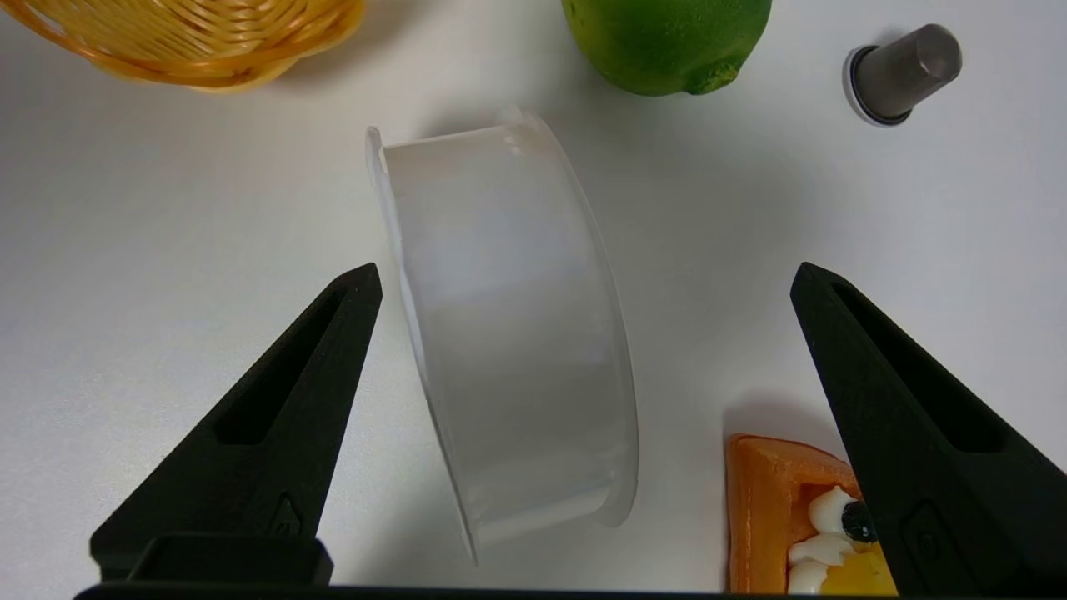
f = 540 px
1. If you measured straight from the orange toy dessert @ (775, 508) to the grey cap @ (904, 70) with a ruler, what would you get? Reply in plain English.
The distance from the orange toy dessert to the grey cap is 17.4 cm.
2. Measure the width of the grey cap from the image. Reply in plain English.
The real-world width of the grey cap is close to 2.8 cm.
